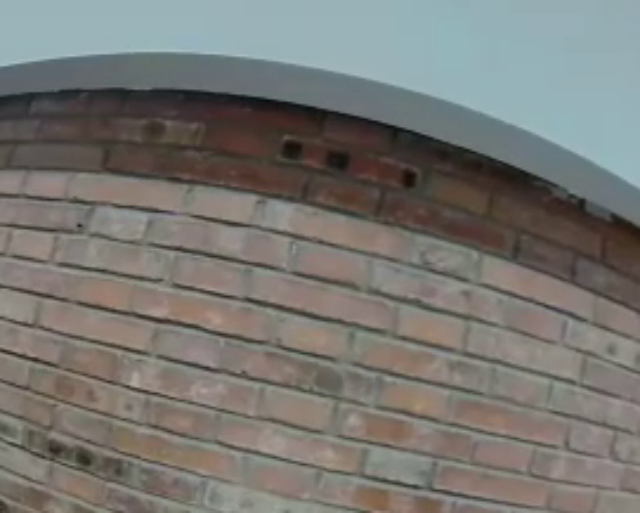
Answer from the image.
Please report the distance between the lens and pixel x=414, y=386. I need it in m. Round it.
0.52

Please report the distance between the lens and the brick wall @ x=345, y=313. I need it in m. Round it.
0.55

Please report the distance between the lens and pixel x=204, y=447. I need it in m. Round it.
0.49

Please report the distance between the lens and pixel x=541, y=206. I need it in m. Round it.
0.60

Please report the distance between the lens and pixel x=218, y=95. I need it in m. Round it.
0.63

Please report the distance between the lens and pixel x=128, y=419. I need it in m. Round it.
0.50

